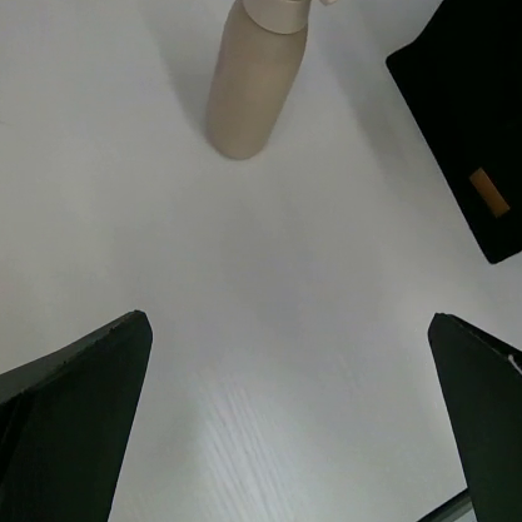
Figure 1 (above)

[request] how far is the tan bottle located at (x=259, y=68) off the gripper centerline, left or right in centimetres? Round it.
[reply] left: 3cm
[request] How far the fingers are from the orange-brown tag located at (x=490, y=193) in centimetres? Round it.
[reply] about 40cm
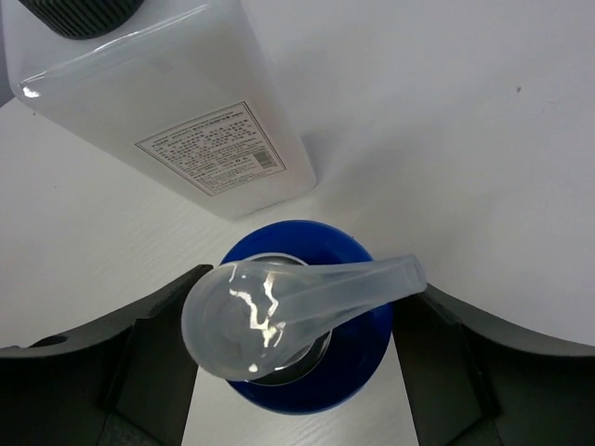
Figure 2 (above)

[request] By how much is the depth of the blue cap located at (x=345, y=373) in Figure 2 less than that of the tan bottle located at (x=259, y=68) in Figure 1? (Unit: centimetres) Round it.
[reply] 24cm
